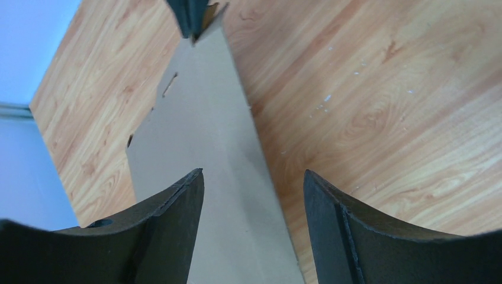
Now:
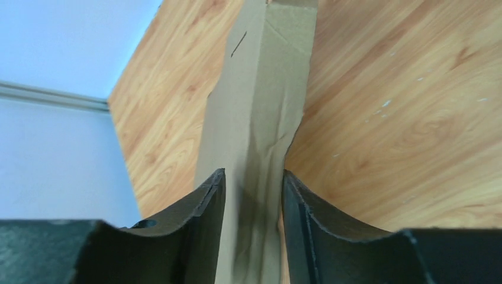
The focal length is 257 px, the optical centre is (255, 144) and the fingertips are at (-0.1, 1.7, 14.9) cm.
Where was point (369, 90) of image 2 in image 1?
[311, 84]
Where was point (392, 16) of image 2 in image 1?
[327, 11]
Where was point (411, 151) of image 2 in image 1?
[353, 144]
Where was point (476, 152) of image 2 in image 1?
[409, 140]
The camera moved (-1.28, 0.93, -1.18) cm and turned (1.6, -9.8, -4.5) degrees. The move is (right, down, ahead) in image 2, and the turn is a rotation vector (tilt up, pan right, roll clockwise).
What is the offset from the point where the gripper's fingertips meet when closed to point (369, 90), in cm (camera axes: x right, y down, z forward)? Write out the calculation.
Same point in image 1: (311, 84)
Lens distortion: small
With the camera's turn undone = (311, 84) rotated by (-1.6, 9.8, 4.5) degrees = (363, 95)
Shift in x = 363 - 369 = -6 px, too small to triangulate
Depth: about 28.8 cm
Right of the camera = (x - centre x) * depth / focal length = (369 - 255) * 28.8 / 257 = 12.8 cm
Down from the camera = (y - centre y) * depth / focal length = (90 - 144) * 28.8 / 257 = -6.1 cm
From the fingertips = (right, down, depth) - fingertips = (12.8, -6.1, 28.8) - (-0.1, 1.7, 14.9) = (12.9, -7.8, 13.9) cm
Between the fingers? no
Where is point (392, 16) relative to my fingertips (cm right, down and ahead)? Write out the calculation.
Same point in image 1: (327, 11)
Lens distortion: small
With the camera's turn undone = (327, 11) rotated by (-1.6, 9.8, 4.5) degrees = (387, 19)
Shift in x = 387 - 392 = -5 px, too small to triangulate
Depth: about 27.7 cm
Right of the camera: about 15.0 cm
Down from the camera: about -14.0 cm
From the fingertips = (right, down, depth) - fingertips = (15.0, -14.0, 27.7) - (-0.1, 1.7, 14.9) = (15.1, -15.7, 12.8) cm
Between the fingers? no
